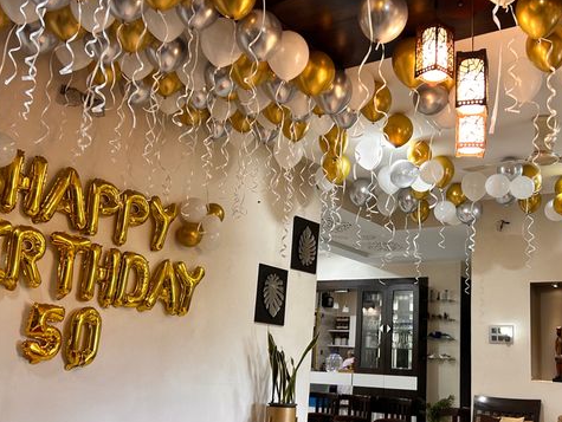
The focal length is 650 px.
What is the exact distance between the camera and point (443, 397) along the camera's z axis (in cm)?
981

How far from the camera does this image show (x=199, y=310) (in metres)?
5.32

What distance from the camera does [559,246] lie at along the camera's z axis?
6.96 m

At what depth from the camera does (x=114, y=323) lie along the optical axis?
468 cm

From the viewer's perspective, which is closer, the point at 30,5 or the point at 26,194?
the point at 30,5

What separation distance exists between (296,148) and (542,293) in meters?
4.21

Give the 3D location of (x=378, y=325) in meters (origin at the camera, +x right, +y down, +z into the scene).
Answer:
(1.62, 1.91, 10.64)

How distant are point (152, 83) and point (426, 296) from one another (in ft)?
23.2

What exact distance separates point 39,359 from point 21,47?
196cm

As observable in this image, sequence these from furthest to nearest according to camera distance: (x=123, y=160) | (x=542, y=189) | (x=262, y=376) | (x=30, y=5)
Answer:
(x=542, y=189) > (x=262, y=376) > (x=123, y=160) > (x=30, y=5)

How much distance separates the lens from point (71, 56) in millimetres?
3776

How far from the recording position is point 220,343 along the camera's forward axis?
17.9 feet

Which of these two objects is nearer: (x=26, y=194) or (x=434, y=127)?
(x=26, y=194)

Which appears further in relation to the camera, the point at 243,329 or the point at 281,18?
the point at 243,329

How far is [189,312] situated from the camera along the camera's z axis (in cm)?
524

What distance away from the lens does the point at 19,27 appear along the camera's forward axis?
362 centimetres

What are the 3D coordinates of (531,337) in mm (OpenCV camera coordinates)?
(2838, 1434, 7097)

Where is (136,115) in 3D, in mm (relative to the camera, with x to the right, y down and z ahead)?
(-1097, -732, 5053)

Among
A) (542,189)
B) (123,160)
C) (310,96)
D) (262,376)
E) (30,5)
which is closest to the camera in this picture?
(30,5)

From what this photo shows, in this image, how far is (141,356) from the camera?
4829mm

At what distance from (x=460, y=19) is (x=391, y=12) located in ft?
2.15

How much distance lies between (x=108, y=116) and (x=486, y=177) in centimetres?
353

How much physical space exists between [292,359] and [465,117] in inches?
142
